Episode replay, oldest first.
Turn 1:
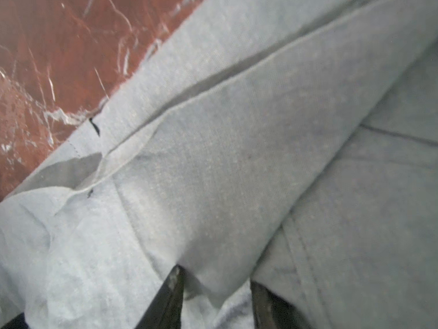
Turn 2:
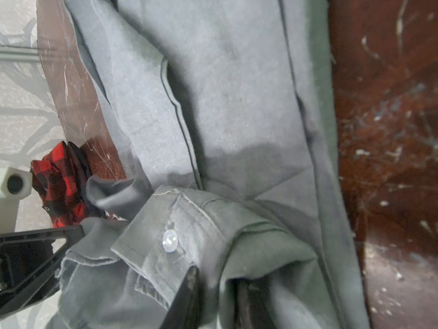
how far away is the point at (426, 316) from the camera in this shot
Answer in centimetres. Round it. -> Around 8 cm.
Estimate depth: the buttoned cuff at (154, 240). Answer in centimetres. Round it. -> Looks like 11 cm.
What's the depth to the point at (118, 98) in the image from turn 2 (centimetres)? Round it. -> It's 16 cm away.
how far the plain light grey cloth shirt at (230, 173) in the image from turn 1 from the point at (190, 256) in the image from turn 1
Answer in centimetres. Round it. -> Approximately 5 cm.
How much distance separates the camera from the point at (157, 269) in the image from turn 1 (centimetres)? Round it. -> It's 11 cm away.
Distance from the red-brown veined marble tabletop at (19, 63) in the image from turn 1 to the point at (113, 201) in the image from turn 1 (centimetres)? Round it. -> About 13 cm.
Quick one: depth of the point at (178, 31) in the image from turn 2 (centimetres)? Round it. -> It's 12 cm away.
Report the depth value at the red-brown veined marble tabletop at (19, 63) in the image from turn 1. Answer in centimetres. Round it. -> The depth is 14 cm.
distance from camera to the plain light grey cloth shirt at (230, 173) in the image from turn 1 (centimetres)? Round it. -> Around 9 cm.
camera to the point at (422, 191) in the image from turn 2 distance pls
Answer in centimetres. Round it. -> 7 cm or so.
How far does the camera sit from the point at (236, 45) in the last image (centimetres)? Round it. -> 10 cm or so.
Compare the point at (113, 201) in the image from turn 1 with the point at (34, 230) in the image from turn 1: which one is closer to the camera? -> The closer one is the point at (113, 201) in the image from turn 1.
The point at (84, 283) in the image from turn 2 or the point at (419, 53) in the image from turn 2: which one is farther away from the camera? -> The point at (84, 283) in the image from turn 2 is the farther one.
